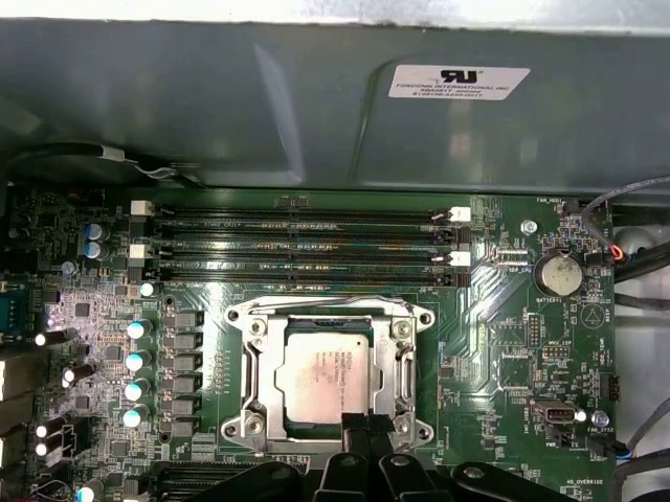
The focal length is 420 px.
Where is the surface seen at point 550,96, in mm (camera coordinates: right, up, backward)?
(55, 41, -105)

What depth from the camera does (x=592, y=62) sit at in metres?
0.087

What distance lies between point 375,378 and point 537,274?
0.312 ft

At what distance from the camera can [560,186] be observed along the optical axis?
0.200 meters

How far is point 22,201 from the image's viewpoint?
8.08 inches

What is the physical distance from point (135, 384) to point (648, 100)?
0.220 m

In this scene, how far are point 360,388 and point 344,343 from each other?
22 mm

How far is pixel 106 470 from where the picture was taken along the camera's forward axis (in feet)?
0.652

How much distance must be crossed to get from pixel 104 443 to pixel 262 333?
0.095m

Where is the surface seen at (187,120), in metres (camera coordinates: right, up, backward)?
(-0.048, 0.044, -0.133)

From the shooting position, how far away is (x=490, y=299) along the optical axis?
0.206m

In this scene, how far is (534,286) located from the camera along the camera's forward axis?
0.678 feet

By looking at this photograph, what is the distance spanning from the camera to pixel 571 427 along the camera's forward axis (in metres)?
0.203

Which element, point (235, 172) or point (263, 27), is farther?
point (235, 172)

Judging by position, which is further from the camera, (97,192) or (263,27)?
(97,192)

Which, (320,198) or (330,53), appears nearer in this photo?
(330,53)

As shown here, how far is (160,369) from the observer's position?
0.661ft

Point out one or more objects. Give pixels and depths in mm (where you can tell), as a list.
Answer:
- grey case wall (313, 106): 113 mm
- cpu cover (268, 381): 196 mm
- thin wire lever (335, 302)
- coin battery (557, 274): 201 mm
